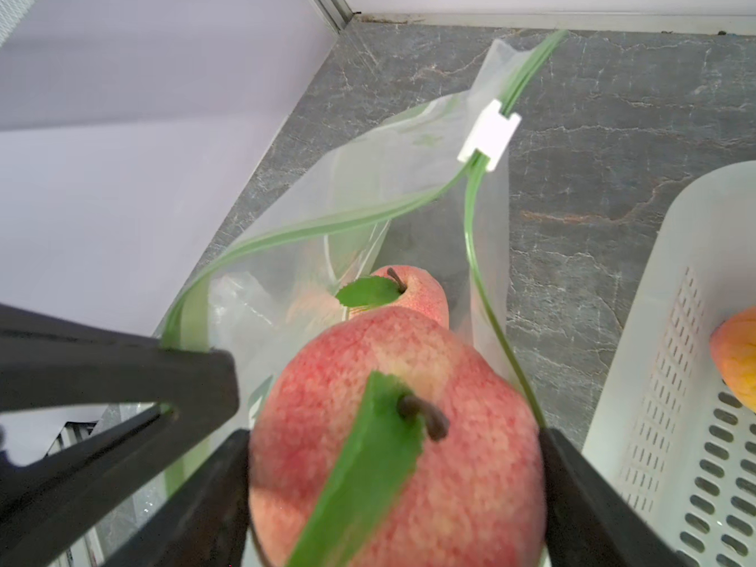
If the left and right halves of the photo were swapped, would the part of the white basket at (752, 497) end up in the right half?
no
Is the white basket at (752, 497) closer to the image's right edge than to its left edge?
yes
